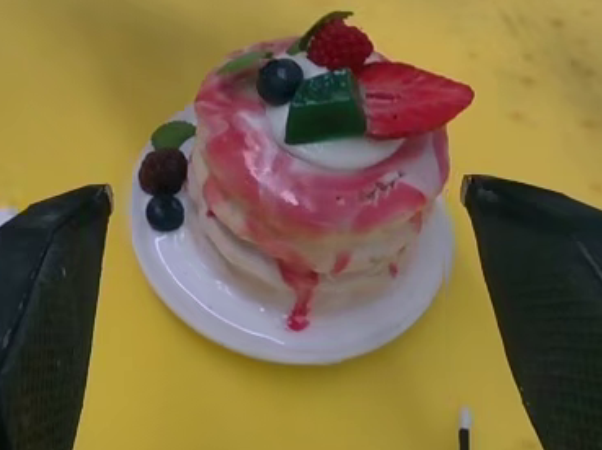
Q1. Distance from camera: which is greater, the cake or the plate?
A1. The plate.

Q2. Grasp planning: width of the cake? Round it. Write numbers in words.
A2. Nine centimetres.

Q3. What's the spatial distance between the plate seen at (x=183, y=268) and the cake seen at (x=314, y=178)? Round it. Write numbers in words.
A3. Seven centimetres.

